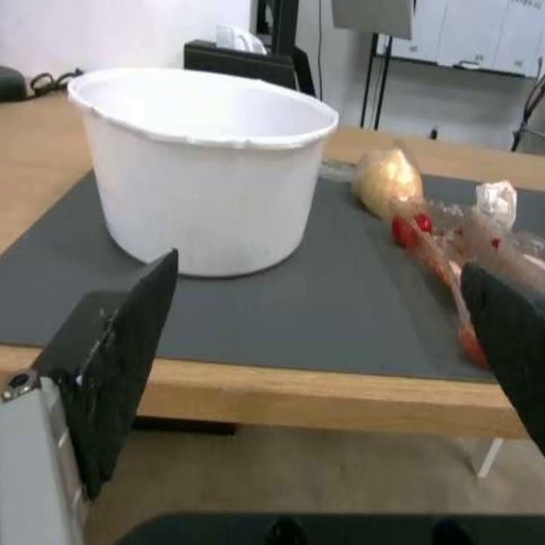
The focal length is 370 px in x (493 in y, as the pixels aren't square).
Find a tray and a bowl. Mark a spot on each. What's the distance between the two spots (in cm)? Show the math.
Tray: pixel (532, 266), depth ~ 32.5 cm
Bowl: pixel (203, 169), depth ~ 24.8 cm
Difference in the image plane ~ 27.8 cm
Depth difference = 32.5 - 24.8 = 7.7 cm
Straight-line distance = sqrt(difference in the image plane**2 + depth difference**2) = sqrt(27.8**2 + 7.7**2) = 28.8 cm
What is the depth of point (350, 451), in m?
1.22
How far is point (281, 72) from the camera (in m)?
0.67
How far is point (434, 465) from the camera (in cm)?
122.8
